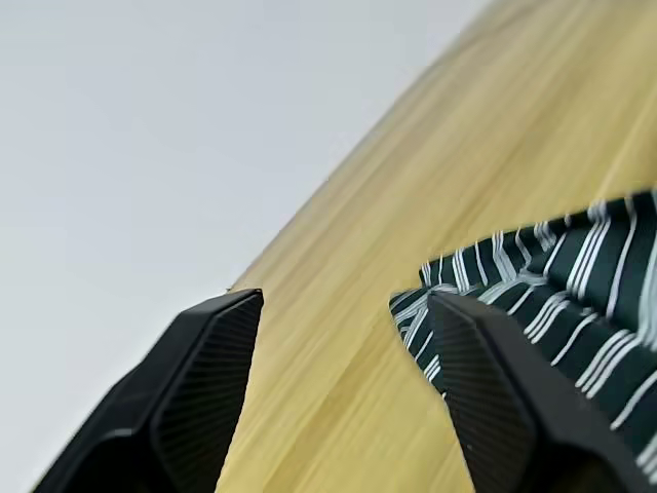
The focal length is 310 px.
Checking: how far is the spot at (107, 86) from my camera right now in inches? 20.4 inches.
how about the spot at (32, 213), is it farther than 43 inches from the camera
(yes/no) No.
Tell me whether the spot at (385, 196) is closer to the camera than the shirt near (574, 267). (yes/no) No.
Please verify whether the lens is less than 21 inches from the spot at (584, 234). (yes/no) Yes.
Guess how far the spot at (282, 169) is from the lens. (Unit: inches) 27.4 inches.
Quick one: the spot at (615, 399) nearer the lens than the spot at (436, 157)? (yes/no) Yes.
